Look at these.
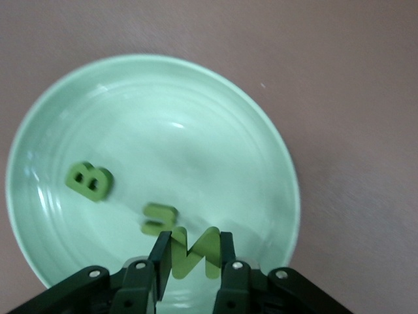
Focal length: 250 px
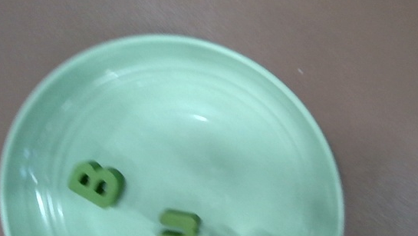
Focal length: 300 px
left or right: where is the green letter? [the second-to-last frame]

Left

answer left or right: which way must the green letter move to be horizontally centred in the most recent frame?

Right

